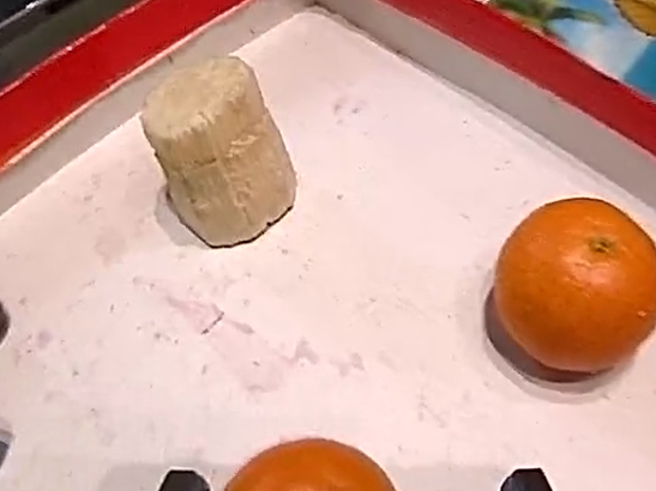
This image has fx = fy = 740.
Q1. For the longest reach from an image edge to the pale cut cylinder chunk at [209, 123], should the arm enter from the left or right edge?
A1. right

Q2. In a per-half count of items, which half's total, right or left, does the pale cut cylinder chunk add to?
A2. left

